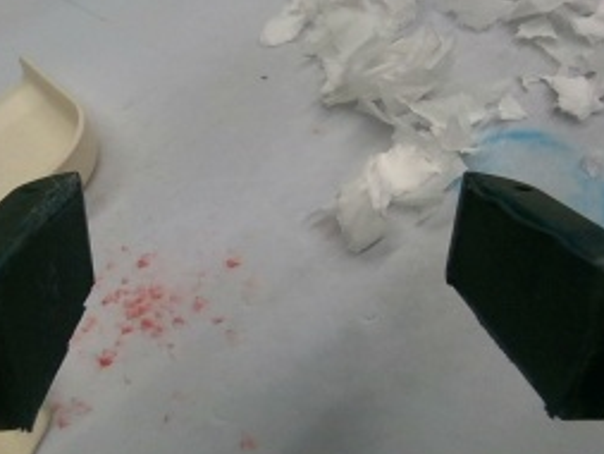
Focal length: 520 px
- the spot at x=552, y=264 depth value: 0.08 metres
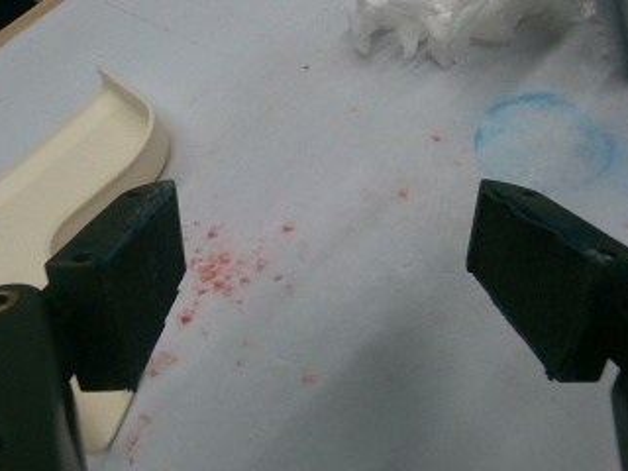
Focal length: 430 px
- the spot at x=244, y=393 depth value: 0.13 metres
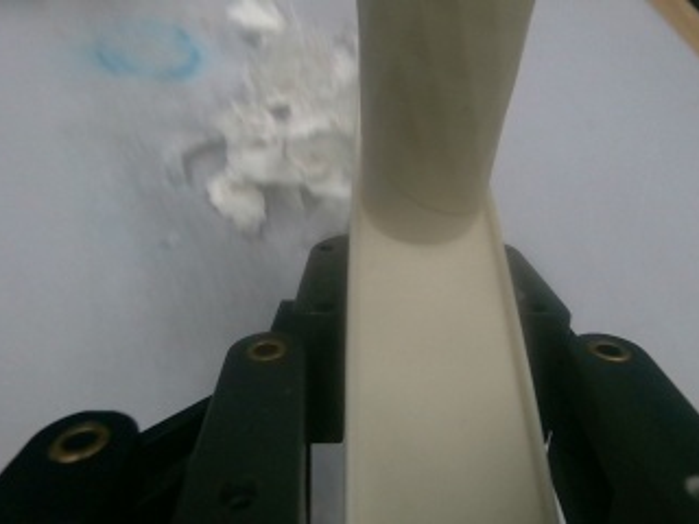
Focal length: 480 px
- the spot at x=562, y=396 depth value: 0.07 metres
